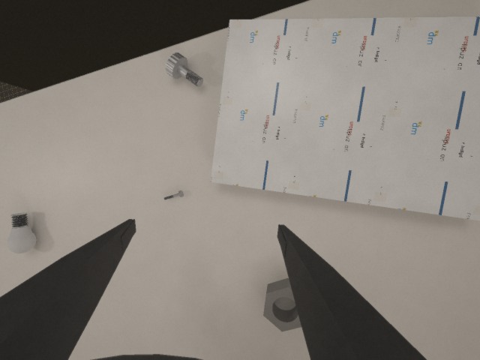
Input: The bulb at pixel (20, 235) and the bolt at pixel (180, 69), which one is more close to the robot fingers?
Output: The bolt
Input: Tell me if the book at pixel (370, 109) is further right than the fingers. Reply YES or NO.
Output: YES
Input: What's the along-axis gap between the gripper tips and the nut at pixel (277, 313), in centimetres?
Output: 6 cm
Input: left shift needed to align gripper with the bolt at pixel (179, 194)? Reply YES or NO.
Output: YES
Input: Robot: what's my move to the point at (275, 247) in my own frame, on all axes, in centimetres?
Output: 6 cm to the right, then 7 cm down, then 9 cm forward
